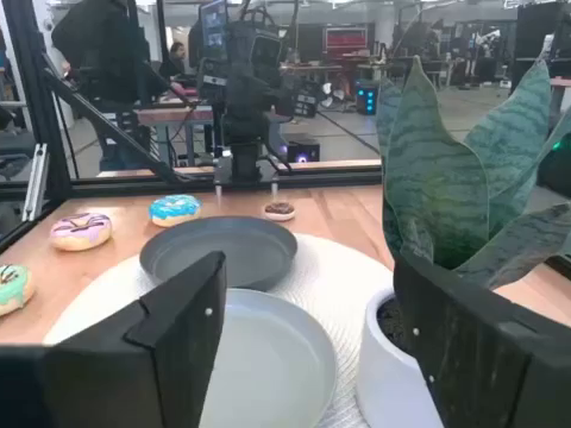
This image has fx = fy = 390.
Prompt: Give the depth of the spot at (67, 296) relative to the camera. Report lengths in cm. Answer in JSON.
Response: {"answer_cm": 41.5}

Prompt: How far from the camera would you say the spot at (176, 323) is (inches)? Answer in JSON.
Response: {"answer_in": 2.7}

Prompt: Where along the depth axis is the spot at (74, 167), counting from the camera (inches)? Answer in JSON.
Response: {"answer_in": 29.3}

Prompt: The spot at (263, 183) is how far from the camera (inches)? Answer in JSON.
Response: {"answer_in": 29.4}

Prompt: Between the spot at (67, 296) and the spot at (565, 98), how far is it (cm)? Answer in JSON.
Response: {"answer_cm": 397.7}

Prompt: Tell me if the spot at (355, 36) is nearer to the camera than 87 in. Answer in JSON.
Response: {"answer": false}

